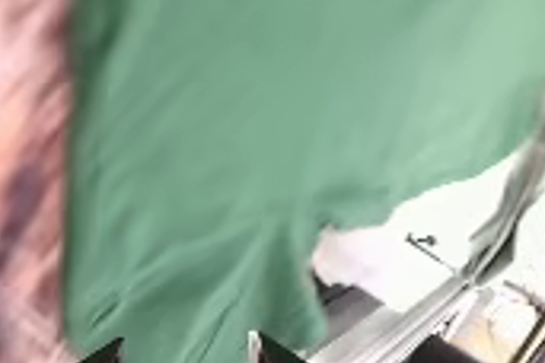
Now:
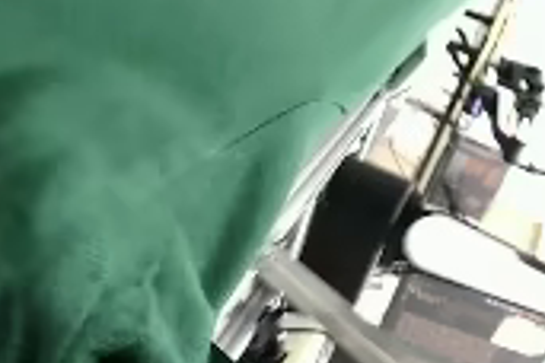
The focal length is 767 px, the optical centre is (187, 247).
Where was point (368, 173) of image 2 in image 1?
[449, 354]
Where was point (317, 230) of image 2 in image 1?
out of view
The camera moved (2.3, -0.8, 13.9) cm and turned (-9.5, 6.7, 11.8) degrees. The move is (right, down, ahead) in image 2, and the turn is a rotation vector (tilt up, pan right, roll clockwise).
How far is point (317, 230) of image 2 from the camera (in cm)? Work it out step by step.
Same point in image 1: out of view, so can't triangulate
Depth ≈ 73.2 cm
